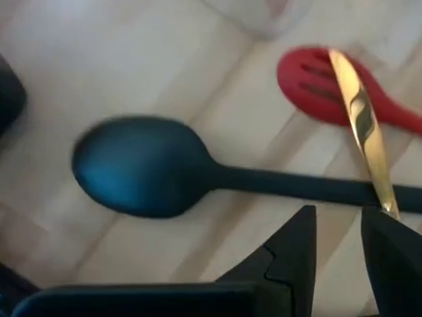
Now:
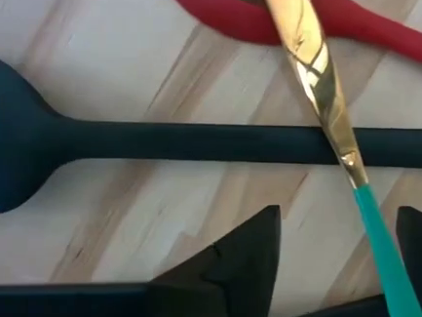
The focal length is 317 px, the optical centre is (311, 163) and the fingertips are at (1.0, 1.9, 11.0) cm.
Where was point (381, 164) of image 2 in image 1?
[410, 210]
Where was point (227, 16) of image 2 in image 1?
[314, 104]
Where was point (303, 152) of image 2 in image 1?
[357, 197]
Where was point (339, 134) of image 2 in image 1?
[383, 187]
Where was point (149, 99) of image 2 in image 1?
[261, 155]
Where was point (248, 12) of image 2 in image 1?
[329, 106]
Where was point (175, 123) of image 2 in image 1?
[275, 172]
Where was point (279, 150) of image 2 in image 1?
[341, 195]
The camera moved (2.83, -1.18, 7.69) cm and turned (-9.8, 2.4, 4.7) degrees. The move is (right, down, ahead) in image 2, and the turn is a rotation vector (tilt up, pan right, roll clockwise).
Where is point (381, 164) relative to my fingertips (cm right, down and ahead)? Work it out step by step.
Same point in image 1: (410, 210)
Lens distortion: small
With the camera's turn undone = (410, 210) rotated by (9.8, -2.4, -4.7) degrees = (396, 148)
Parallax in y = 148 - 164 = -16 px
Pixels from centre = 148 - 163 = -15 px
Depth = (focal length * move down - pixels from centre * move ahead) / parallax = (317 * (-1.18) - (-15) * 7.69) / (-16) = (-374.06 - (-115.35)) / (-16) = -258.71 / (-16) = 16.2 cm
Right of the camera = (x - centre x) * depth / focal length = (381 - 311) * 16.2 / 317 = 3.6 cm
Down from the camera = (y - centre y) * depth / focal length = (164 - 163) * 16.2 / 317 = 0.1 cm
From the fingertips = (right, down, depth) - fingertips = (3.6, 0.1, 16.2) - (1.0, 1.9, 11.0) = (2.6, -1.8, 5.2) cm
Between the fingers? no
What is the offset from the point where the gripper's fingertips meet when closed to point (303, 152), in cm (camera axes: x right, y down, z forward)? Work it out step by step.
Same point in image 1: (357, 197)
Lens distortion: small
With the camera's turn undone = (357, 197) rotated by (9.8, -2.4, -4.7) degrees = (344, 139)
Parallax in x = 344 - 303 = 41 px
Pixels from centre = 344 - 311 = 33 px
Depth = (focal length * move right - pixels from centre * move ahead) / parallax = (317 * 2.83 - 33 * 7.69) / 41 = (897.11 - 253.77) / 41 = 643.34 / 41 = 15.7 cm
Right of the camera = (x - centre x) * depth / focal length = (303 - 311) * 15.7 / 317 = -0.4 cm
Down from the camera = (y - centre y) * depth / focal length = (152 - 163) * 15.7 / 317 = -0.5 cm
From the fingertips = (right, down, depth) - fingertips = (-0.4, -0.5, 15.7) - (1.0, 1.9, 11.0) = (-1.4, -2.4, 4.7) cm
Between the fingers? no
